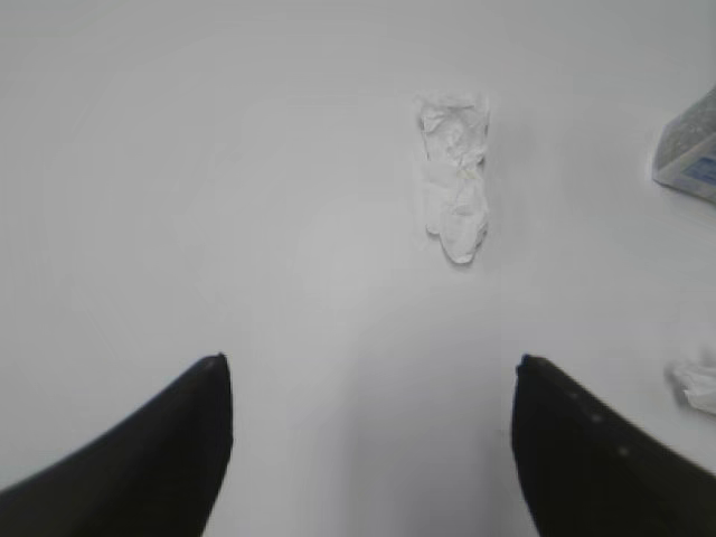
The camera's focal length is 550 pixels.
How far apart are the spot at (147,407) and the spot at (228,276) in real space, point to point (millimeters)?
260 mm

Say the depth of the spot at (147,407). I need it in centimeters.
9.4 cm

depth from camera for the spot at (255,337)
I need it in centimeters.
34.0 cm

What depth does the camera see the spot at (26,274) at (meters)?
0.359 m

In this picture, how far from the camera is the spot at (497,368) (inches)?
12.9 in

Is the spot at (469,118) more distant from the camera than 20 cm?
Yes

